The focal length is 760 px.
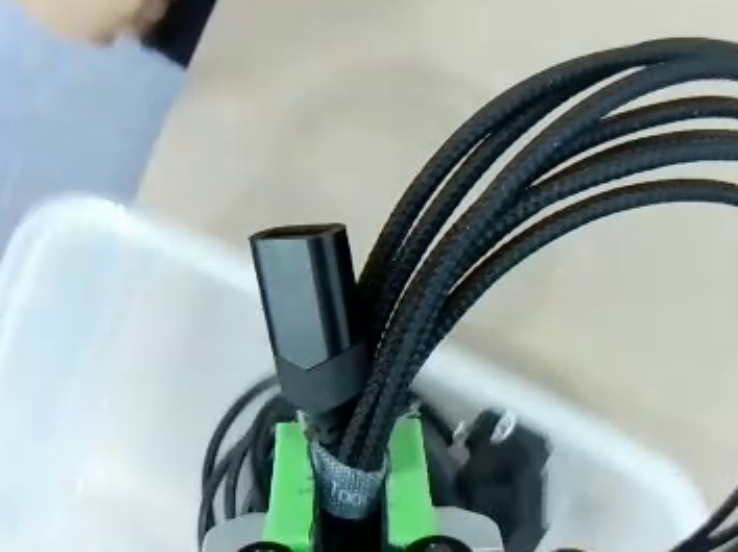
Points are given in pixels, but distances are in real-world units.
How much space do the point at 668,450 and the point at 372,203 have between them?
0.20 meters

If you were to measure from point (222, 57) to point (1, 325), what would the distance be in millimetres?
200

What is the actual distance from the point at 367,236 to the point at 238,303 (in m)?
0.08

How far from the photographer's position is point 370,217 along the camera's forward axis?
40.4cm

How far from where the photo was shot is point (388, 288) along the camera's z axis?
0.443 feet

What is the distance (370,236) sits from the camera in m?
0.40

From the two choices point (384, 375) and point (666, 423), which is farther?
point (666, 423)

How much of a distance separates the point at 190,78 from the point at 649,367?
305 millimetres

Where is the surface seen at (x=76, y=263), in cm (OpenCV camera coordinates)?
(-14.2, -0.6, 34.9)

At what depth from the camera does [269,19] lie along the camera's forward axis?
0.42 metres

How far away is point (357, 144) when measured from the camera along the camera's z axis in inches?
15.99

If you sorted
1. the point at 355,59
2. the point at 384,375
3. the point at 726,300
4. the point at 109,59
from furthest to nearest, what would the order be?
the point at 109,59 > the point at 355,59 > the point at 726,300 > the point at 384,375

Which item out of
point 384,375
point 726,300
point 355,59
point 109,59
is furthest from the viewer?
point 109,59

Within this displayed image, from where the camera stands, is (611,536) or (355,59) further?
(355,59)

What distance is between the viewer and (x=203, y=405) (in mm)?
415

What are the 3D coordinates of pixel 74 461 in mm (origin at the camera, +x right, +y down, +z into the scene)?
(-175, 110, 418)

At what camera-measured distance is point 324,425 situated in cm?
13.3

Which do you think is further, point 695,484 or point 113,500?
point 113,500

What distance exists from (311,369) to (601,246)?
281 mm

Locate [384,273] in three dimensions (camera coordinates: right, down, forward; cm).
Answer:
(0.3, 0.0, 13.6)

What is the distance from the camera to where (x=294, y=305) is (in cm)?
12.6

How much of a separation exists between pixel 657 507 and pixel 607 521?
0.11 m

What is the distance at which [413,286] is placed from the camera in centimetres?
12.8
